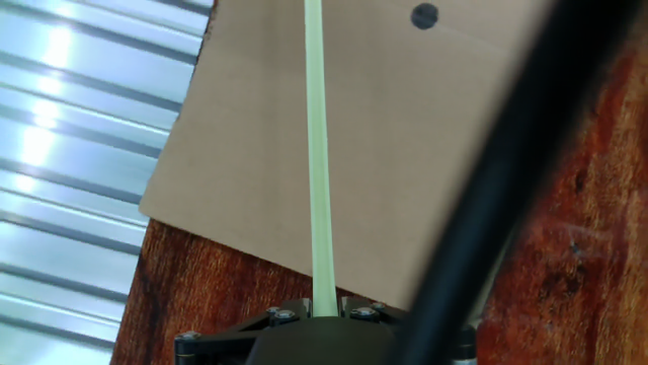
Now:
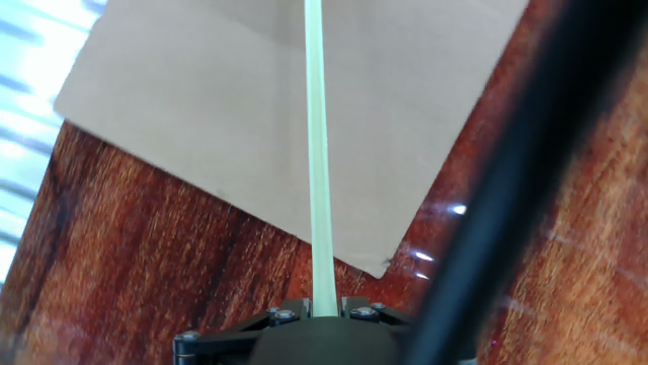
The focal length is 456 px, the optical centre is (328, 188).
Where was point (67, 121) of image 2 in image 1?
[152, 220]
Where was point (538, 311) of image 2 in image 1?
[625, 345]
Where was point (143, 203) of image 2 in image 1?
[234, 290]
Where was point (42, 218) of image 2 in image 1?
[134, 319]
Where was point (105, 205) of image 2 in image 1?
[198, 297]
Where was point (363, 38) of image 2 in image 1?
[429, 107]
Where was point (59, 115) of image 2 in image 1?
[144, 215]
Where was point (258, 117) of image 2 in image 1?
[338, 193]
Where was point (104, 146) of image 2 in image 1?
[192, 239]
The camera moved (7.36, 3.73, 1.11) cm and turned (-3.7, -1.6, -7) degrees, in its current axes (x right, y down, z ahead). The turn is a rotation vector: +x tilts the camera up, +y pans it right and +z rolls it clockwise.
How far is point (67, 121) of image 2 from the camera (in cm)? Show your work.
Match in image 1: (152, 220)
Lens distortion: small
Corrected for the turn = (152, 220) rotated by (3.7, 1.6, 7) degrees = (166, 170)
Shift in x = 166 - 67 = 99 px
Pixels from centre = 166 - 328 = -162 px
Depth = (focal length · move right - pixels from centre · move ahead) / shift = (456 · 7.36 - (-162) · 1.11) / 99 = (3356.16 - (-179.82)) / 99 = 3535.98 / 99 = 35.7 cm
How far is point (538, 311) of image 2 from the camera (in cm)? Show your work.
Match in image 1: (625, 345)
Lens distortion: small
Corrected for the turn = (625, 345) rotated by (3.7, 1.6, 7) degrees = (617, 351)
Shift in x = 617 - 538 = 79 px
Pixels from centre = 617 - 328 = 289 px
Depth = (focal length · move right - pixels from centre · move ahead) / shift = (456 · 7.36 - 289 · 1.11) / 79 = (3356.16 - 320.79) / 79 = 3035.37 / 79 = 38.4 cm
